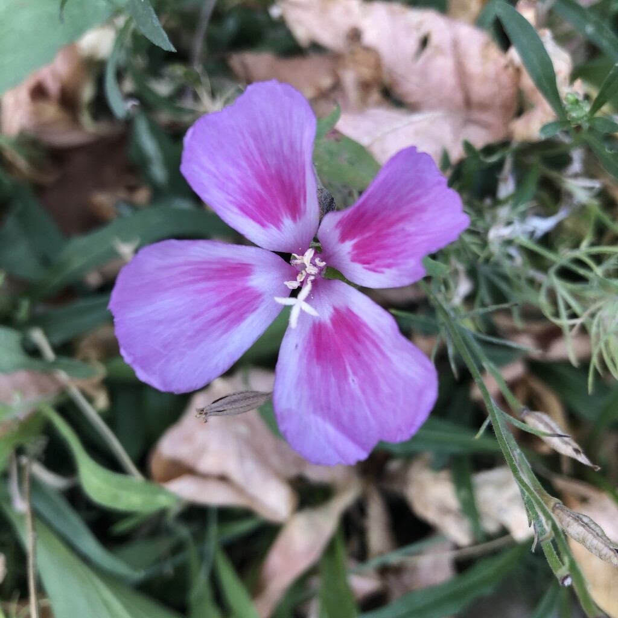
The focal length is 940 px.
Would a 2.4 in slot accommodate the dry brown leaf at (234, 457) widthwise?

yes

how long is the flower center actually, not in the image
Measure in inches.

Maybe 0.5 in.

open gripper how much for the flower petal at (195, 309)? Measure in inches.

Looks like 0.8 in.

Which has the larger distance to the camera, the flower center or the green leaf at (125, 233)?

Farther: the green leaf

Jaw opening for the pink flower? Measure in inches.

Maybe 2.1 in.

